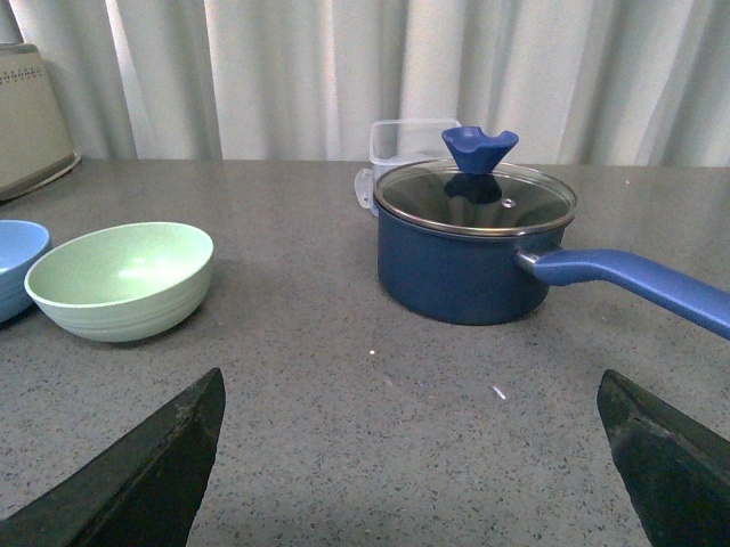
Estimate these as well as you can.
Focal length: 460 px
How far forward, along the gripper's axis, is the green bowl at (x=120, y=284) from the tips of the jaws? Answer in cm. -> 27
I need to center on the long handle at (x=696, y=301). Shift left or right? -> right
How far would my fingertips travel in a straight line to get to the blue bowl at (x=24, y=239)? Answer in cm. -> 44
What's the depth to the long handle at (x=696, y=301)? Answer in cm. -> 24
Does reaching the green bowl at (x=120, y=284) mean moving the hand left or right? -> left
